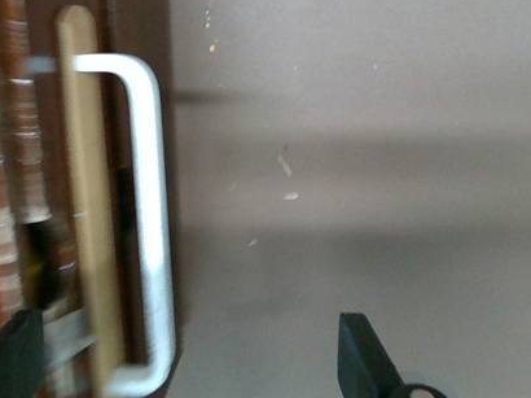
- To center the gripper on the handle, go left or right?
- left
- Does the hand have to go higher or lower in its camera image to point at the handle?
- down
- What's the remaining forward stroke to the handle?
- 7.1 cm
